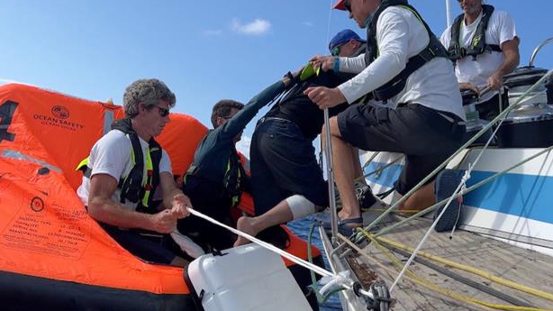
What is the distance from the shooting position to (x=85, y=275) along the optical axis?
271cm

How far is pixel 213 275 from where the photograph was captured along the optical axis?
2.42 metres

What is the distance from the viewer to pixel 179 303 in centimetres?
264

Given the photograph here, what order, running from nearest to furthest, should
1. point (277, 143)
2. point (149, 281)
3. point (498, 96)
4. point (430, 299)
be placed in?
point (430, 299), point (149, 281), point (277, 143), point (498, 96)

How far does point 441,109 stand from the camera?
134 inches

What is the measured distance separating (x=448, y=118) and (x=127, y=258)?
2.54 m

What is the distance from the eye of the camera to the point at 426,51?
345cm

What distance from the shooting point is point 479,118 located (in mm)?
4504

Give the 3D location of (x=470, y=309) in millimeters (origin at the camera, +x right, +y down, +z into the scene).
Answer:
(884, 702, 2019)

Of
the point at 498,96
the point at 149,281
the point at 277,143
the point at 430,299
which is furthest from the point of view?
the point at 498,96

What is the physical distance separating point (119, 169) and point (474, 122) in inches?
129

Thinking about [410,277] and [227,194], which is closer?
[410,277]

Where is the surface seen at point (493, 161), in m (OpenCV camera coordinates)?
(1.77, 0.05, 3.65)

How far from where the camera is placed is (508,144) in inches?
150

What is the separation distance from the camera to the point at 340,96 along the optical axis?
3099 mm

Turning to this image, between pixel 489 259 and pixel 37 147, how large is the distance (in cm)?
344

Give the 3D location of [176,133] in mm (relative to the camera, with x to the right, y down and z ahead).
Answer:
(-985, -212, 4352)

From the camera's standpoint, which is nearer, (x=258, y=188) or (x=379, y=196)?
(x=258, y=188)

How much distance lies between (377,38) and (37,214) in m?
2.81

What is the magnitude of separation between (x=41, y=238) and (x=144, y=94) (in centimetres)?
128

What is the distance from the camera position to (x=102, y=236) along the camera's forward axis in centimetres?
298

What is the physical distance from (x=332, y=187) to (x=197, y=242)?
1524 millimetres

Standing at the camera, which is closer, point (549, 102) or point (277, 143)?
point (277, 143)
